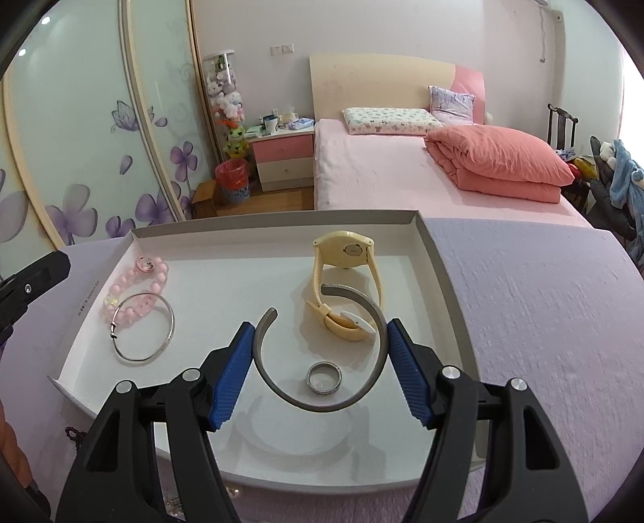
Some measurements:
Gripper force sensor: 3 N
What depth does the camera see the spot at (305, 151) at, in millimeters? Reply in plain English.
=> The camera sees the spot at (305, 151) at a depth of 1639 mm.
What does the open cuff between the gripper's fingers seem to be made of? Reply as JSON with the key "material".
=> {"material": "metal"}
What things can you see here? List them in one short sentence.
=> I can see a gripper, a tray, bangles, a ring, a pink bead bracelet, a watch, a bed, pillows, a nightstand and a red bin.
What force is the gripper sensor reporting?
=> The gripper force sensor reads 3 N.
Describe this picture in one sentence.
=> A black gripper with blue pads is at an open silver cuff above a white tray of jewelry and a pale yellow watch, in a bedroom with a pink bed behind.
